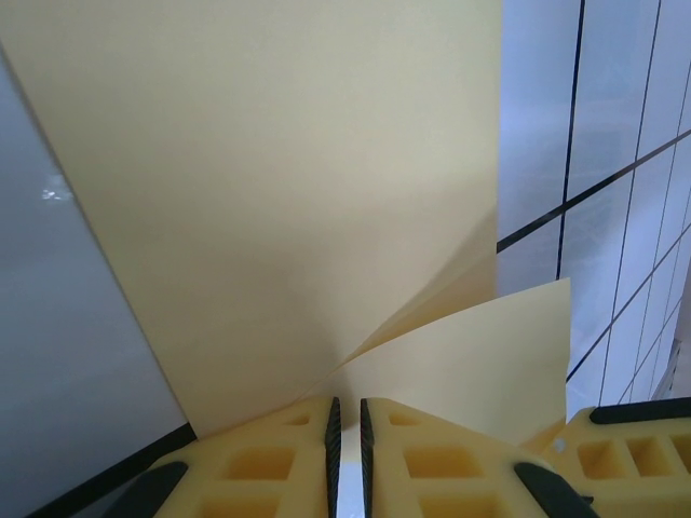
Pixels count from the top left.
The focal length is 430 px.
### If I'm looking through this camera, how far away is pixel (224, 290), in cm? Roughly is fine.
Somewhere near 7 centimetres.

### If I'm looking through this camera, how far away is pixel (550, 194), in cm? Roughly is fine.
Somewhere near 16 centimetres.

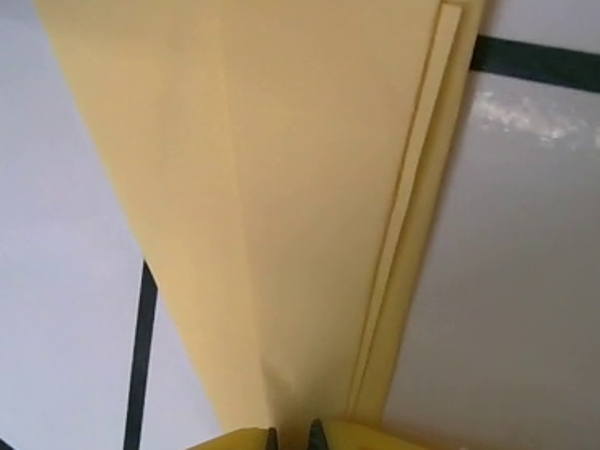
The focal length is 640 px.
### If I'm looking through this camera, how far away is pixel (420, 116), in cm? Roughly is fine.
Somewhere near 8 centimetres.

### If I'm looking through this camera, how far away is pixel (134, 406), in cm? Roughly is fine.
Somewhere near 12 centimetres.

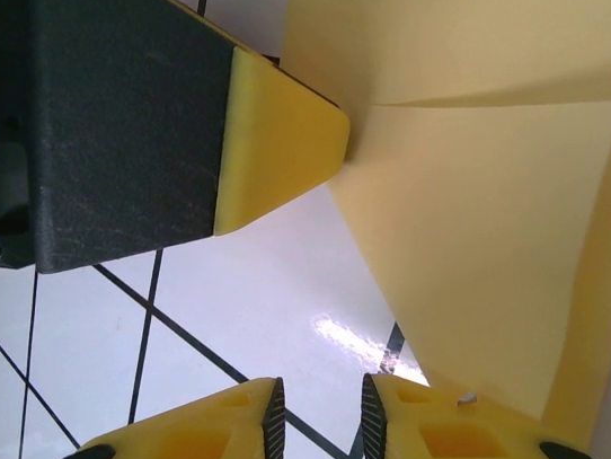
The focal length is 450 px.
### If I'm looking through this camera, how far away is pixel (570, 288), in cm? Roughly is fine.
Somewhere near 9 centimetres.

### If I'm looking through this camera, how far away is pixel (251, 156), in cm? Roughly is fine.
Somewhere near 8 centimetres.

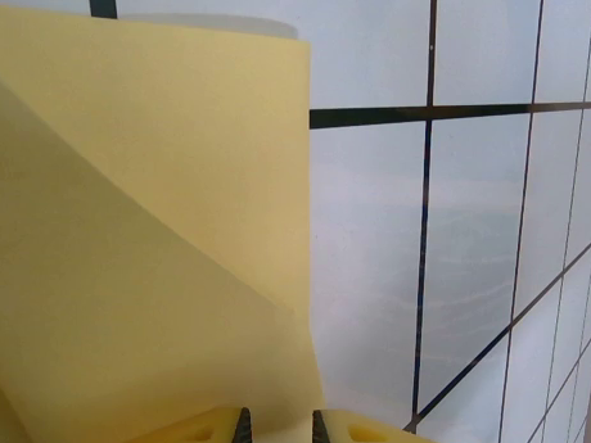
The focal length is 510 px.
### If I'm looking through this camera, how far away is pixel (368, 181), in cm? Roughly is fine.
Somewhere near 13 centimetres.

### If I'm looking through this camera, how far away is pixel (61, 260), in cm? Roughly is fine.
Somewhere near 7 centimetres.

